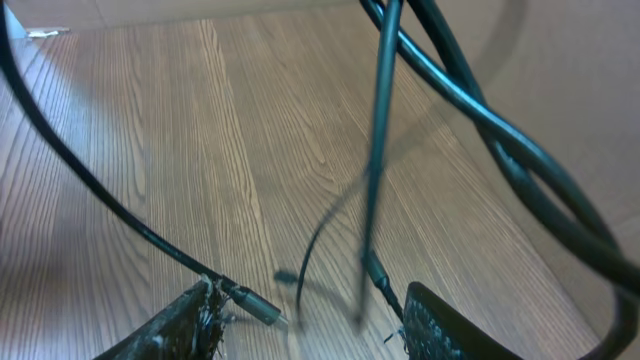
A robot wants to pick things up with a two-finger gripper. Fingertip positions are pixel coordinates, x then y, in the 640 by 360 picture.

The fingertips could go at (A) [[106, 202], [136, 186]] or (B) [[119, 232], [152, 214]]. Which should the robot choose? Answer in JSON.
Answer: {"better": "B", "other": "off_balance"}

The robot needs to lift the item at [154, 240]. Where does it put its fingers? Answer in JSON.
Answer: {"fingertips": [[119, 226], [138, 211]]}

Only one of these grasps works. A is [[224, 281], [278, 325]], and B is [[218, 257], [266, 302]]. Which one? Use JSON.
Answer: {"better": "A", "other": "finger_hits_object"}

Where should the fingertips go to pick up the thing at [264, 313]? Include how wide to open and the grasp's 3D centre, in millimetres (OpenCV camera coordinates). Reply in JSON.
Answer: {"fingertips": [[240, 319], [262, 286]], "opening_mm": 46, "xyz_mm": [-83, 157, 409]}

